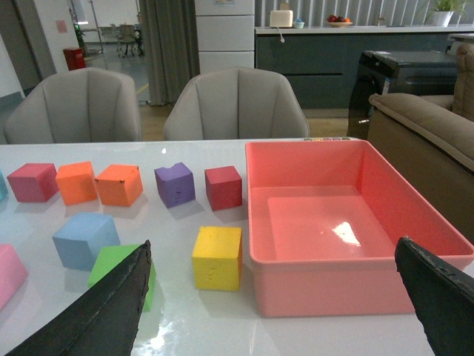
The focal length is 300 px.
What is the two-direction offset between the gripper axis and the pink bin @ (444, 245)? You'd move 24.6 cm right and 17.8 cm down.
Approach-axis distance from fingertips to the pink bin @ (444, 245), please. 19.7 cm in the pointing direction.
